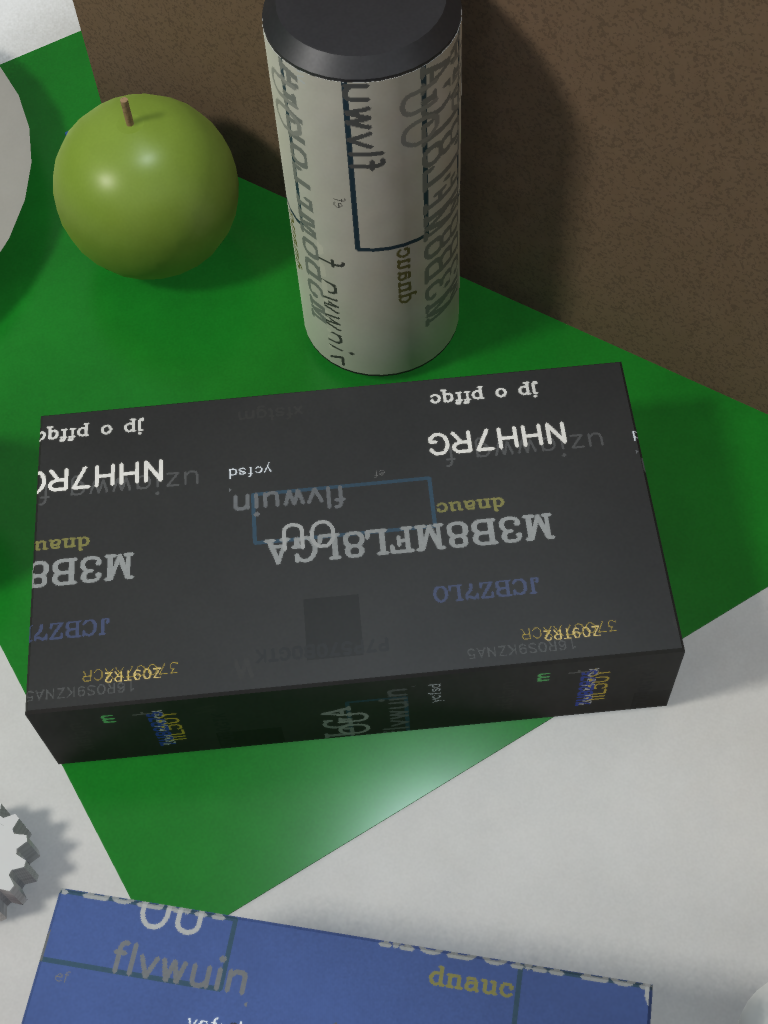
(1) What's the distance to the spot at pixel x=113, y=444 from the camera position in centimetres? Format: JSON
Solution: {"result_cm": 40.7}
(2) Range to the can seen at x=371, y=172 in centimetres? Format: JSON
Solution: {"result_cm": 37.9}
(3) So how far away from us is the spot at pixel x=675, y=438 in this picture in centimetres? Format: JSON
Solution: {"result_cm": 44.6}
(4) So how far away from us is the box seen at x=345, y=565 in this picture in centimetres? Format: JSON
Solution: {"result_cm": 38.3}
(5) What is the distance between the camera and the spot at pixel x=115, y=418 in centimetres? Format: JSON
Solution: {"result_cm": 41.2}
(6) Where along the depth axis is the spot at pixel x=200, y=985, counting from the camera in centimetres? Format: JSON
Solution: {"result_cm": 30.2}
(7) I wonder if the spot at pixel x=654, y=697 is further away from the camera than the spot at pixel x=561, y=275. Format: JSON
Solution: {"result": false}
